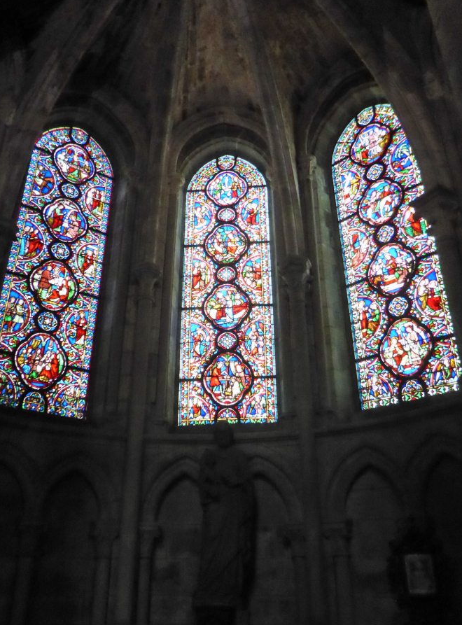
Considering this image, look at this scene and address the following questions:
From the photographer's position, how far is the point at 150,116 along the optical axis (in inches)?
427

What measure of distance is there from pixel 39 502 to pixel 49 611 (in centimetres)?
124

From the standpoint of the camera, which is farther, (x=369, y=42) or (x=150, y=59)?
(x=150, y=59)

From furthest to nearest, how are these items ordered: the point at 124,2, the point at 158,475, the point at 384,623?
the point at 124,2 > the point at 158,475 > the point at 384,623

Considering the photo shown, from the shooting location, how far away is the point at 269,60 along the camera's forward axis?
9.85 m

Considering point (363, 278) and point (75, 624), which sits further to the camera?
point (363, 278)

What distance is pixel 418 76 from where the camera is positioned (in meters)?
8.28

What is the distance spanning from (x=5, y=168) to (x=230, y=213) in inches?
151

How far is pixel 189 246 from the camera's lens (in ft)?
33.9

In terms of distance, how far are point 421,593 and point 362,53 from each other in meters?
6.93

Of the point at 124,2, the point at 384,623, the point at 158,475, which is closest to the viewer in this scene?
the point at 384,623

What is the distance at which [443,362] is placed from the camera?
7757 mm

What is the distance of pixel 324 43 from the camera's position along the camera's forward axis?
1005 centimetres

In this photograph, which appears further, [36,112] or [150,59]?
[150,59]

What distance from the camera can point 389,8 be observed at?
8.64 m

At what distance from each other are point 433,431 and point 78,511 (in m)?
4.53

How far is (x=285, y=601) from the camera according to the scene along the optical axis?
7.40 metres

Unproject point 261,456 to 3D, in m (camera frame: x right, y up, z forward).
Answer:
(0.41, -1.94, 8.20)

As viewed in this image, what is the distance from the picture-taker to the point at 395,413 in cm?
770

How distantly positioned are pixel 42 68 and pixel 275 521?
23.1 ft

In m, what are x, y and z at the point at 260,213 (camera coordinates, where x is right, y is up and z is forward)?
(0.51, 1.70, 10.52)

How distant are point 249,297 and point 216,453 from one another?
118 inches

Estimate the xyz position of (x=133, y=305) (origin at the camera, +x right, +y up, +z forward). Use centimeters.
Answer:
(-151, 11, 942)
